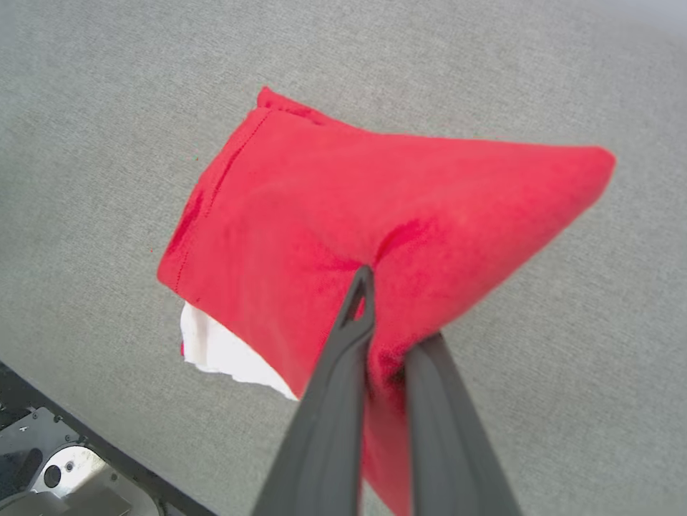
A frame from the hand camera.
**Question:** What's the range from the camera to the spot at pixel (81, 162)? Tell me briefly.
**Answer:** Looks like 284 mm.

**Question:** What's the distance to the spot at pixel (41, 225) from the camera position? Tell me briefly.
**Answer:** Approximately 283 mm.

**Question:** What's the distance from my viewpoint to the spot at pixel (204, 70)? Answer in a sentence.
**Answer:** The depth is 285 mm.

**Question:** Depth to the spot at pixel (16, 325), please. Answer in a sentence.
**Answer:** It's 278 mm away.

